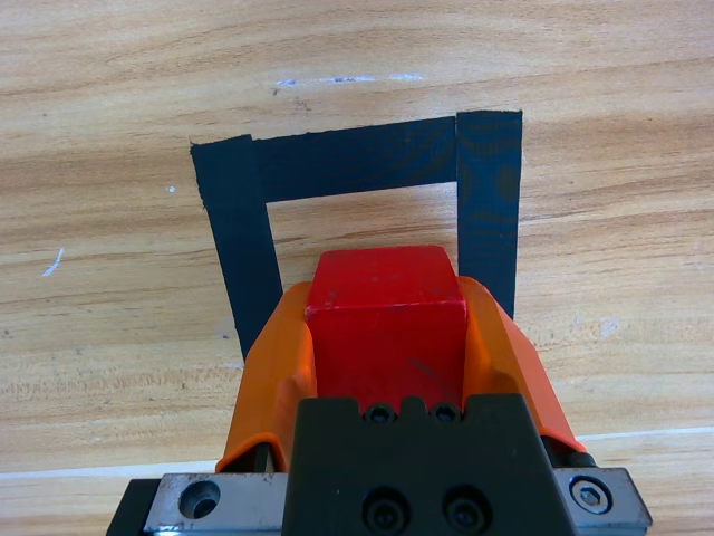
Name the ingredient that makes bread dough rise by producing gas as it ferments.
yeast
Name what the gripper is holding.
a red block
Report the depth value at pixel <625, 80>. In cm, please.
12.7 centimeters
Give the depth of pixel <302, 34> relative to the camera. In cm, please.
12.4 centimeters
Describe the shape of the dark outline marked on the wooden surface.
The visible part is a roughly squared frame with straight sides, partly hidden by the gripper.
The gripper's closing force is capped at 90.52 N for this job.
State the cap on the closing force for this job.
The closing force is capped at 90.52 N.
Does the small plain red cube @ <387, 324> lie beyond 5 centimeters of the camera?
yes
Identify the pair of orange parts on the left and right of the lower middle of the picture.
They are the gripper's fingers.
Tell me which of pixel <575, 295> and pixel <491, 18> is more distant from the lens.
pixel <575, 295>
